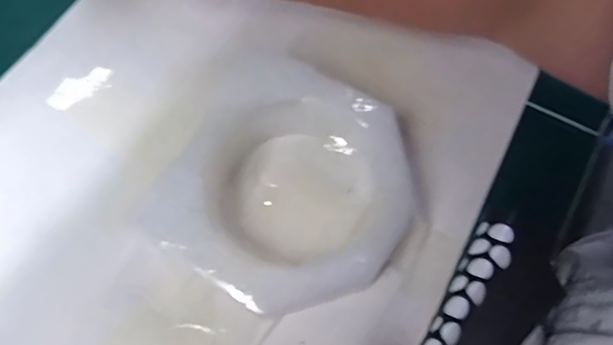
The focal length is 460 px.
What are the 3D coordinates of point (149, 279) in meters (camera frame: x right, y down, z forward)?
(-0.093, 0.064, 0.276)

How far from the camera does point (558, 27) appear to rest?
13.72 inches

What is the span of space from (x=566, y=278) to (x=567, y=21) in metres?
0.185

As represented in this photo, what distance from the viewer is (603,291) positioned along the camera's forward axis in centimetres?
25.9

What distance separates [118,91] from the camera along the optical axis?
337mm

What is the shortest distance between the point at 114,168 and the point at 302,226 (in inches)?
5.24

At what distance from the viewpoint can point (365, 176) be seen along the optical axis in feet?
0.963

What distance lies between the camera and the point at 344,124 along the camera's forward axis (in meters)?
0.291

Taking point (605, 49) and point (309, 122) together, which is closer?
point (309, 122)

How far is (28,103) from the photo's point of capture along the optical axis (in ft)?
1.112

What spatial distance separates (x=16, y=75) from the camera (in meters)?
0.348

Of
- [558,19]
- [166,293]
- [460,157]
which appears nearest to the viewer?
[166,293]

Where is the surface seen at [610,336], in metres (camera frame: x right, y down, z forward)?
(0.157, 0.084, 0.238)

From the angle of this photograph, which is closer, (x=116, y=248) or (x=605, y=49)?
(x=116, y=248)

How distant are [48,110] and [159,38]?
3.78 inches

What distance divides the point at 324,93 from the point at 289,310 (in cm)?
13.4

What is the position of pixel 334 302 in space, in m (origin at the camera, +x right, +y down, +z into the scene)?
(0.016, 0.077, 0.273)

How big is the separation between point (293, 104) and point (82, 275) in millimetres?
167

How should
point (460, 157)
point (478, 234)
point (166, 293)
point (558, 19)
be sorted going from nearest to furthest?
point (478, 234) < point (166, 293) < point (460, 157) < point (558, 19)

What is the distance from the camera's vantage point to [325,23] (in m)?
0.332

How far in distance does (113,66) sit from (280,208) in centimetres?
17.4

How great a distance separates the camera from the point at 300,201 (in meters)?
0.302
